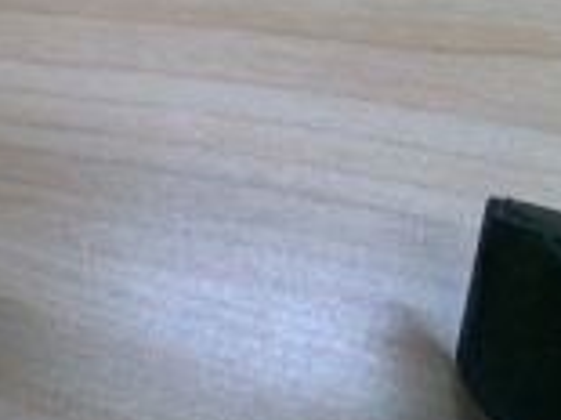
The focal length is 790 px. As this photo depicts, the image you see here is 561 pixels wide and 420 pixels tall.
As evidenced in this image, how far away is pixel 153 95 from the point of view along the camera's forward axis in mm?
123

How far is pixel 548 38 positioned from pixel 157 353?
85 millimetres

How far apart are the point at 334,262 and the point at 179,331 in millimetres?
24

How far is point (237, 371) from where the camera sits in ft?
0.344

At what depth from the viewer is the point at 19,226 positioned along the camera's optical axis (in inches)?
4.26

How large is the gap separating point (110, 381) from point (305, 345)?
2.6 centimetres

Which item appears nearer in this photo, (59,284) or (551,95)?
(59,284)

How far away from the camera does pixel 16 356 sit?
0.326ft

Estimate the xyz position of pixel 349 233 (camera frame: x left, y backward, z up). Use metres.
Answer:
(-0.009, -0.118, -0.003)

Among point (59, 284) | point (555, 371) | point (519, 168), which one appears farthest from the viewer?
point (519, 168)

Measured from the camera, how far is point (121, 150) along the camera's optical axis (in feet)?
0.385

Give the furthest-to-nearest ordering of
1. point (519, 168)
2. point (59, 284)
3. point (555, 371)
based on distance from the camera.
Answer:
point (519, 168) > point (59, 284) > point (555, 371)

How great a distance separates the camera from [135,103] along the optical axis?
0.122 meters

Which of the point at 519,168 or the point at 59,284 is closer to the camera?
the point at 59,284

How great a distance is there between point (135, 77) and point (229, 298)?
0.130 feet

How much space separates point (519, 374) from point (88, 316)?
52 millimetres

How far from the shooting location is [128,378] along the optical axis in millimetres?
101

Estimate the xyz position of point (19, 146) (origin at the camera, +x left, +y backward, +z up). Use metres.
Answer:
(0.039, -0.114, 0.010)

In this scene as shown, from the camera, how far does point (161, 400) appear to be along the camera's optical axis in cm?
10.1

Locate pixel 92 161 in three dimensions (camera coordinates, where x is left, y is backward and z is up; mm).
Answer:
(28, -115, 7)

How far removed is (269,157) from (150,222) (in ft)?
0.070

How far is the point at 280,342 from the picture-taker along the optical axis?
10.8 cm
